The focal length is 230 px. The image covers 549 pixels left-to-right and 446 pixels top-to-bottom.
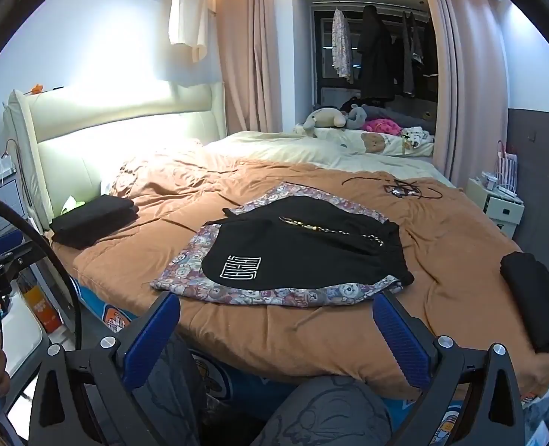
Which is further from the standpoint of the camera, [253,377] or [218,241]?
[218,241]

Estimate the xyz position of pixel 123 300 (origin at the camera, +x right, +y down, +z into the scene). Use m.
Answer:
(-0.285, 0.144, 0.358)

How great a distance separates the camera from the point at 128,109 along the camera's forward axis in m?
1.013

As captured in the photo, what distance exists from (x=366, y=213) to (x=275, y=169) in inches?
21.53

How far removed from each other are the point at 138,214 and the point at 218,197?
0.934 feet

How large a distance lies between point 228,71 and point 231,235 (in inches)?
65.27

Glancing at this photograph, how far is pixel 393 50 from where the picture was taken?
158.8 centimetres

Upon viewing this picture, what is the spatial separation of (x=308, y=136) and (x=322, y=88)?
917 millimetres

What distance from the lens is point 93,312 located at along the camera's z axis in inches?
19.60

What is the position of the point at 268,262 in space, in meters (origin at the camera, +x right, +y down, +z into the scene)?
(-0.011, 0.075, 0.442)

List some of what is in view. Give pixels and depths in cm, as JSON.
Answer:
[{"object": "white square emblem", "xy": [240, 268], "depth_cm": 42.7}, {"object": "bear-print patterned cloth", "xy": [190, 274], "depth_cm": 41.3}, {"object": "rumpled orange-brown duvet", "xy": [317, 333], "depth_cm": 29.9}]

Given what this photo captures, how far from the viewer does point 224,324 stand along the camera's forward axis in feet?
1.038

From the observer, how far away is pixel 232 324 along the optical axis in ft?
1.040

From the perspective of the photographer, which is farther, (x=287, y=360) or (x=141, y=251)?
(x=141, y=251)

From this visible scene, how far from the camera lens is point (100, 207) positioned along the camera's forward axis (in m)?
0.595

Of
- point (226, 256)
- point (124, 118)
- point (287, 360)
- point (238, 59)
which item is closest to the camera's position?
point (287, 360)

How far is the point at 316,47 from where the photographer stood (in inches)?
72.35

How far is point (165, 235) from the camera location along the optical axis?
55.9cm
